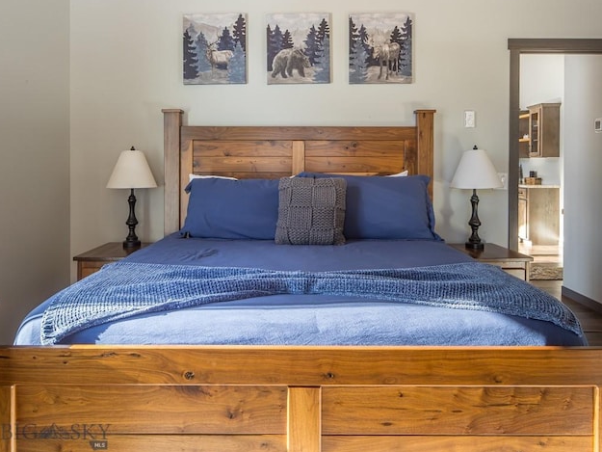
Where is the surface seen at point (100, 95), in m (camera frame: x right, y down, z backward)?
(-1.25, -0.81, -3.54)

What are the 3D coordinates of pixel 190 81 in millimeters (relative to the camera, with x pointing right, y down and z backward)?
(-686, -894, -3508)

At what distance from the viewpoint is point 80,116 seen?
11.6 feet

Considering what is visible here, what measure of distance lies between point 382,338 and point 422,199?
171cm

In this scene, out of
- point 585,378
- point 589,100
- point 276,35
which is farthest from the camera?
point 589,100

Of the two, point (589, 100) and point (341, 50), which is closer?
point (341, 50)

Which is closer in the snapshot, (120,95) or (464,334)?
(464,334)

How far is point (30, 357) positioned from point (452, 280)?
3.85 feet

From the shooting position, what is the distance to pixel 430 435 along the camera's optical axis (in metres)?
1.35

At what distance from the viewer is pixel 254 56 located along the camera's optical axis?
3.52m

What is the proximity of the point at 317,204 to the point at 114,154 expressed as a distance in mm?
1546

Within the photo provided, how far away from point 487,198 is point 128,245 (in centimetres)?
224

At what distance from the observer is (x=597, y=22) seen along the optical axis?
3510mm

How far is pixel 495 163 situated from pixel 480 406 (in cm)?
249

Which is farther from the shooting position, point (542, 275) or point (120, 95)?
point (542, 275)

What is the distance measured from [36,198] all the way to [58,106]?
0.60m

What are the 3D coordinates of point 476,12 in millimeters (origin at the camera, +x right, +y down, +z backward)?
(1081, -1319, -3493)

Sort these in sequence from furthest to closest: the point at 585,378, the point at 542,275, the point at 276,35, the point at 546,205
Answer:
the point at 546,205 > the point at 542,275 > the point at 276,35 > the point at 585,378

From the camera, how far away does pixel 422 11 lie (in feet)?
11.5

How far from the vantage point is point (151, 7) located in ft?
11.5

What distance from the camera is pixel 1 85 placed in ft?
9.26

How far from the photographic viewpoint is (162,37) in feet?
11.6

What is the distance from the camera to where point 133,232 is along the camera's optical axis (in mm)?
3430
